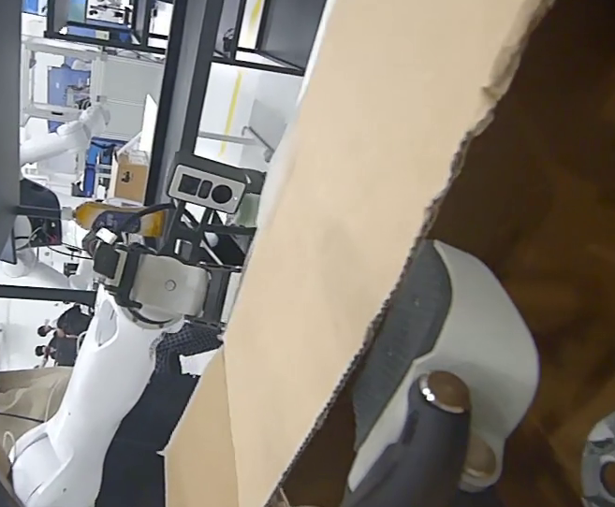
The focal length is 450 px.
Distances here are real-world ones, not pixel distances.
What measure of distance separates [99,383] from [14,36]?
0.628 meters

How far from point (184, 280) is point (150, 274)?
0.086ft

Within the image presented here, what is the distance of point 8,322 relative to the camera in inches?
134.50

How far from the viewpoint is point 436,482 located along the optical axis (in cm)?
7.1

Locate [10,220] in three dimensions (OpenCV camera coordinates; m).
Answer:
(-0.593, -0.054, 0.810)

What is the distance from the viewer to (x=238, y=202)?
0.379 meters

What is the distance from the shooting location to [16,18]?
0.681 metres

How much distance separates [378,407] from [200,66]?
0.666 metres

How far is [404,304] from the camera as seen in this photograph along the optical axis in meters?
0.099

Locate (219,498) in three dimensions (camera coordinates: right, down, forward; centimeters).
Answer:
(-4.5, 12.6, 23.3)

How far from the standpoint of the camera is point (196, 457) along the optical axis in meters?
0.271

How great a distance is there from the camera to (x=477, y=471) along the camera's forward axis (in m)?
0.084

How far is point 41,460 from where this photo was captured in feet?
1.700

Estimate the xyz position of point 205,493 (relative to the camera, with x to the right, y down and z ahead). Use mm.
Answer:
(-56, 134, 249)

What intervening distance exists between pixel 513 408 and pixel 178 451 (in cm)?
27.4

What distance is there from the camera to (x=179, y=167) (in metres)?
0.353

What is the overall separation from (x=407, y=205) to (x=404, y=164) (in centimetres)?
1.1
